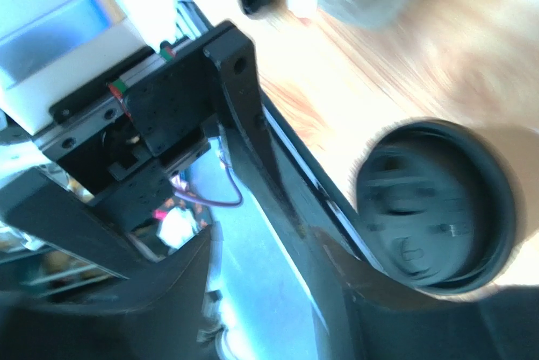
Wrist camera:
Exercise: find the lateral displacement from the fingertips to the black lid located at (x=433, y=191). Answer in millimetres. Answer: For the black lid located at (x=433, y=191): 77 mm to the right.
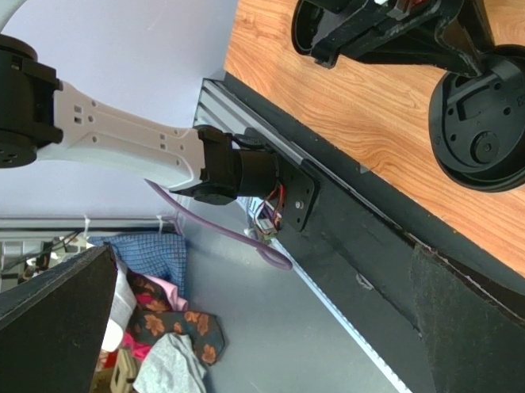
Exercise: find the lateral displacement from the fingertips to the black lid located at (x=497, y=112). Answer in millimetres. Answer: For the black lid located at (x=497, y=112): 135 mm to the right.
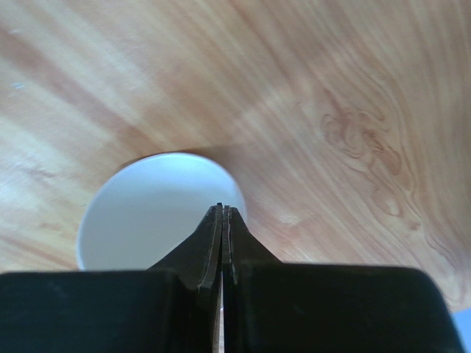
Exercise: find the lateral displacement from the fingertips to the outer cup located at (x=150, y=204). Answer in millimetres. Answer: For the outer cup located at (x=150, y=204): 46 mm to the left.
